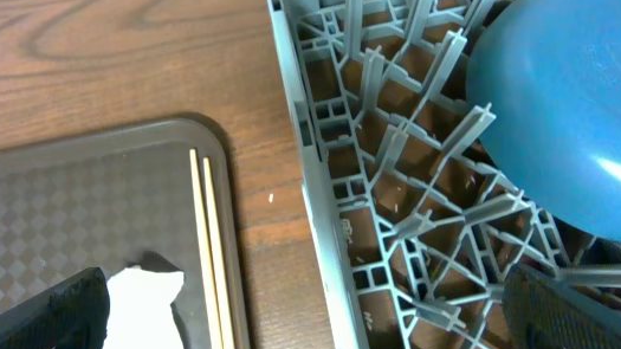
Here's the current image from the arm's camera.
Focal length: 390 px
(1) How far is point (316,194) from me, looking through this camera in inches? A rough figure will do. Digits only.
Solution: 8
(2) What's the depth to point (4,33) in inches? A rough figure will do. Digits only.
Solution: 15
(3) Checking: how far is point (582,109) from point (4,33) in inches? A rough figure will do. Digits only.
Solution: 20
(4) Which one's further back, point (72,110) or point (418,198)?
Solution: point (72,110)
